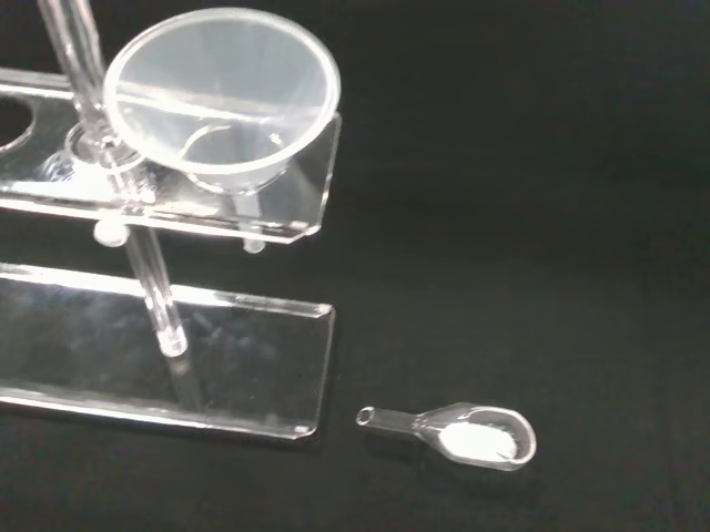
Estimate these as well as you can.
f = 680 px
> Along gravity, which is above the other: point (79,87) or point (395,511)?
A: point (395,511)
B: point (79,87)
B
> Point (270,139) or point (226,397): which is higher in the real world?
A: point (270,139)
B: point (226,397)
A
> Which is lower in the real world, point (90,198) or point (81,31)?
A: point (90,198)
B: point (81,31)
A
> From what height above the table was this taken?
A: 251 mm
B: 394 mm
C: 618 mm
B
